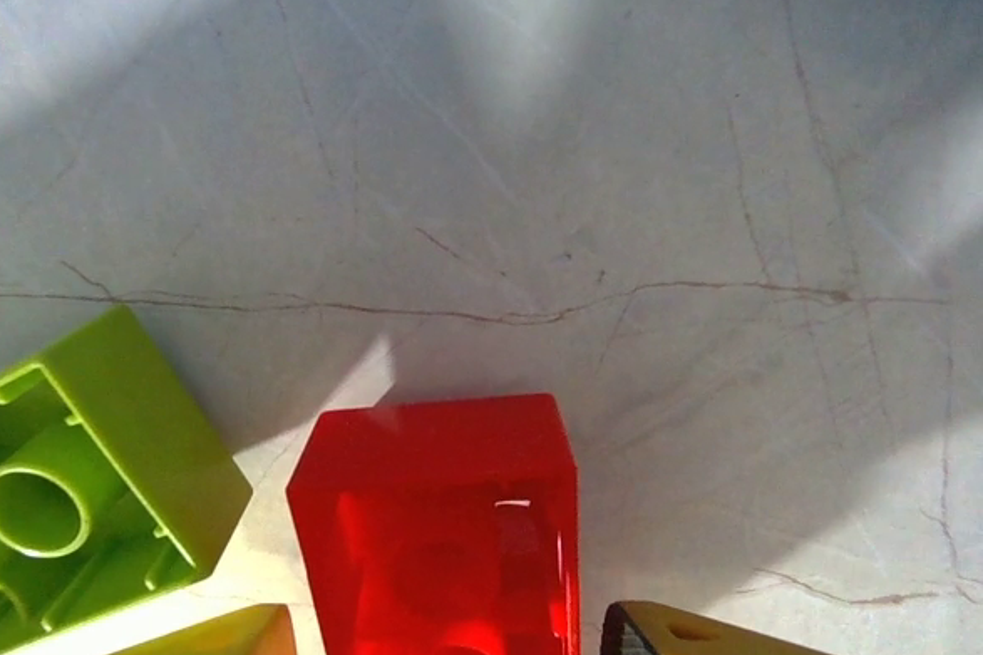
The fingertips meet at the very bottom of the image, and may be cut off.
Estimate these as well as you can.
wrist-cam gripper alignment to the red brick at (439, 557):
Left: 0.1 cm, up: 2.0 cm.
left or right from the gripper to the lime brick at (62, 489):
Left.
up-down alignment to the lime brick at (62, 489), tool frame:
Up: 2.6 cm.
